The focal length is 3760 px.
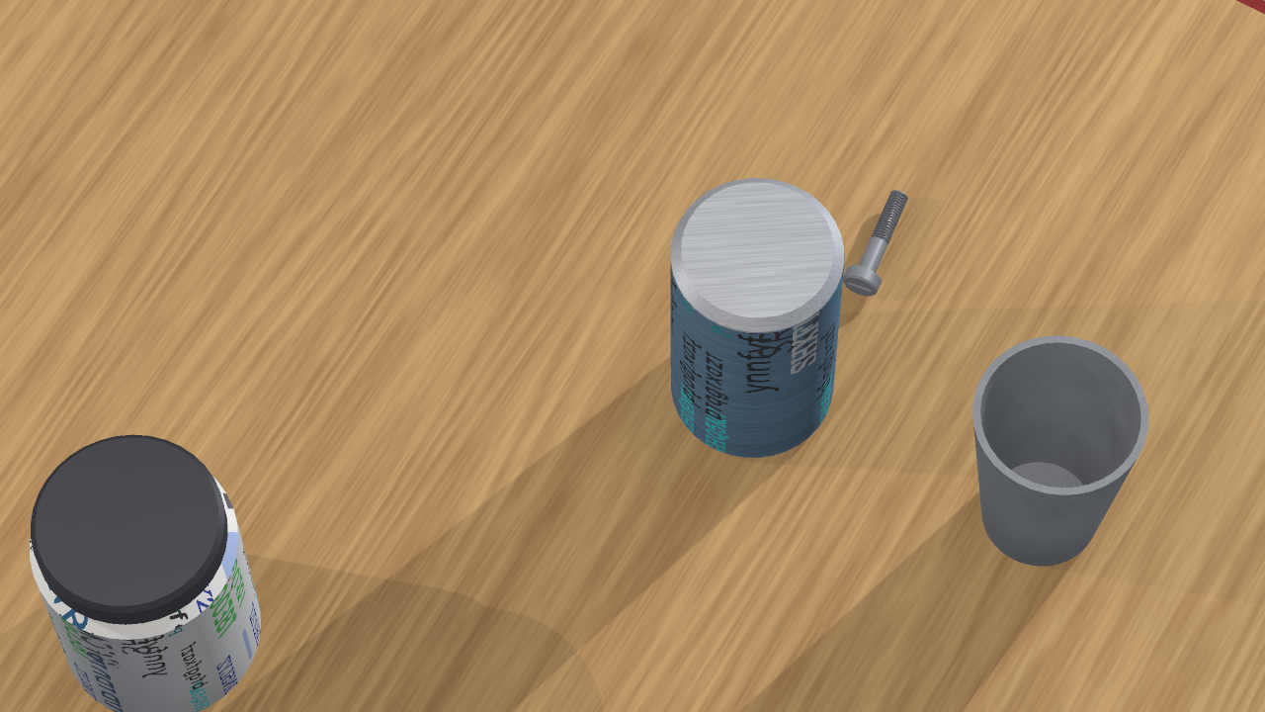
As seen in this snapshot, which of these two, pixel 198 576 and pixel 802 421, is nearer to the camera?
pixel 198 576

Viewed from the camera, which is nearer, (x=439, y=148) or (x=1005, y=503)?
(x=1005, y=503)

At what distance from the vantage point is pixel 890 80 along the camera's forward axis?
1596mm

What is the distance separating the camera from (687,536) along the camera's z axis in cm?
150.5

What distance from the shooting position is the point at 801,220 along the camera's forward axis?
142.9 cm

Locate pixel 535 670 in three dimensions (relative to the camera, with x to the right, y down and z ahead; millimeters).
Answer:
(-38, 124, 1480)

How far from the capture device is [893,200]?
61.37 inches

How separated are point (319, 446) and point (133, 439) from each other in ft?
0.440

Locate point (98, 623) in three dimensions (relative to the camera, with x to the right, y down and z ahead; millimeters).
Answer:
(-197, 99, 1389)

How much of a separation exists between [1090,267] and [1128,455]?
14.2 cm

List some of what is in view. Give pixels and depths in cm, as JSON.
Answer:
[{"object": "cup", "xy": [1056, 441], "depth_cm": 149.8}, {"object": "jar", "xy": [144, 576], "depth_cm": 137.9}]

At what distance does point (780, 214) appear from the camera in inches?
56.30

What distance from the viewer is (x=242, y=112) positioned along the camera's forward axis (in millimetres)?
1592

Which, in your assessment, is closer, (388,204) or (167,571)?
(167,571)

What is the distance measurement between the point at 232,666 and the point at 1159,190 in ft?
1.428

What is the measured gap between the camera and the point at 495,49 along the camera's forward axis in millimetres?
1605

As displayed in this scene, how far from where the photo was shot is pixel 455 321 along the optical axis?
5.078ft

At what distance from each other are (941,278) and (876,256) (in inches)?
1.17
